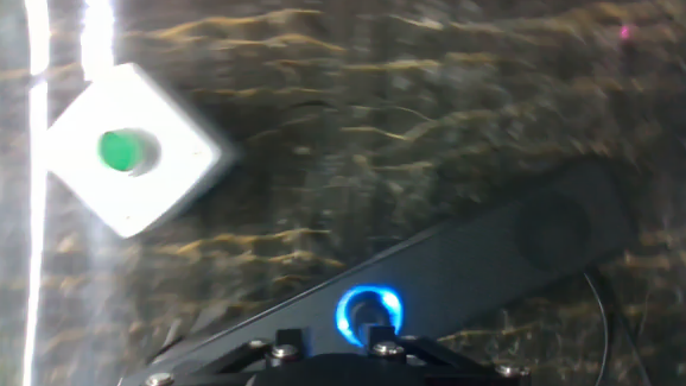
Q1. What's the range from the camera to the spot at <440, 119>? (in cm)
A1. 35.1 cm.

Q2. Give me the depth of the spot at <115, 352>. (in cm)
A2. 37.3 cm.

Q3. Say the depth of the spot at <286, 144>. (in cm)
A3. 35.6 cm.

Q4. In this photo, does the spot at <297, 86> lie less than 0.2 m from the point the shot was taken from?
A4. No.

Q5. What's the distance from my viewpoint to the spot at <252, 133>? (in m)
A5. 0.356 m.

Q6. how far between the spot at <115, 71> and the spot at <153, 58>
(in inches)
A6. 2.9 in.

